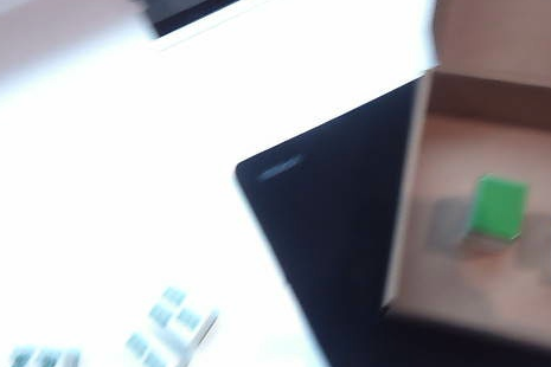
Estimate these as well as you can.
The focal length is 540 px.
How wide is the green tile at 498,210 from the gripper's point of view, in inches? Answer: Around 1.4 inches across.
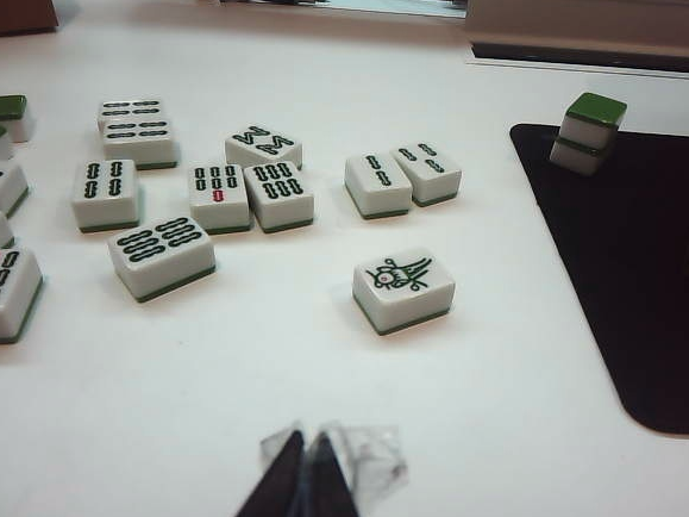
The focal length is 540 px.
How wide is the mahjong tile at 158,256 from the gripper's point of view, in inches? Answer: Around 1.9 inches across.
